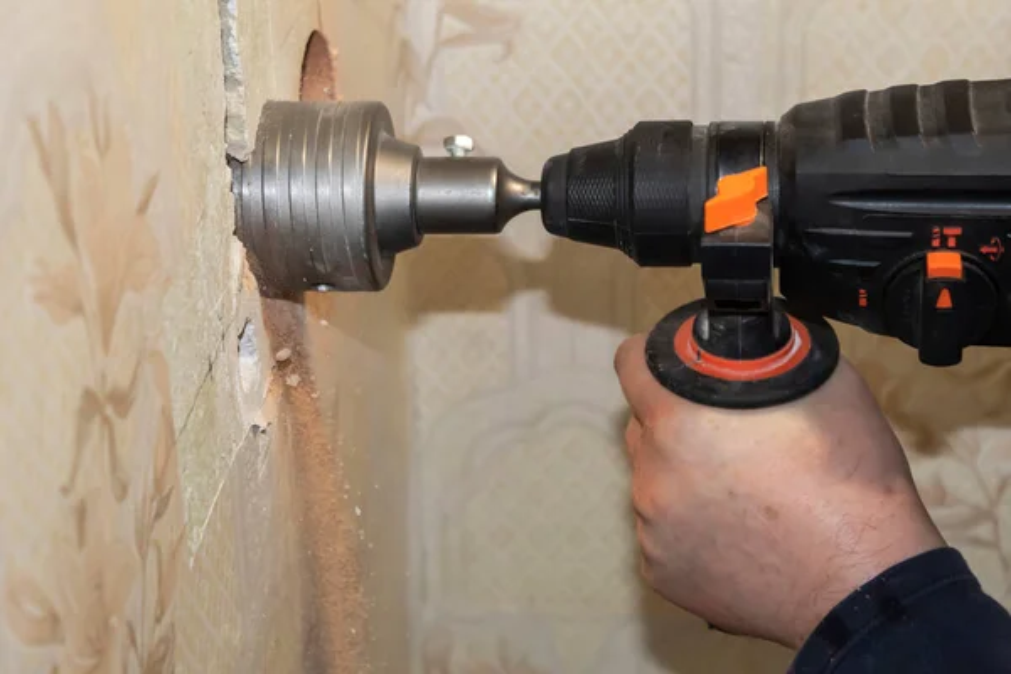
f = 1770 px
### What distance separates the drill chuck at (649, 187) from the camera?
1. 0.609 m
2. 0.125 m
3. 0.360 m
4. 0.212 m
1.

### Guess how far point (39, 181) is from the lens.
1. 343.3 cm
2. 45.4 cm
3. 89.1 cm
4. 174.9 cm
2.

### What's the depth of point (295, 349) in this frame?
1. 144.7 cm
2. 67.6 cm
2.

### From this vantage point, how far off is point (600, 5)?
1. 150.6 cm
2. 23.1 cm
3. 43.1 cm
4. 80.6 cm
4.

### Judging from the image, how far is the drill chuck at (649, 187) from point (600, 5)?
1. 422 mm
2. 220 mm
2.

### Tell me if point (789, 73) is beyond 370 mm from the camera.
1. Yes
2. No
1.

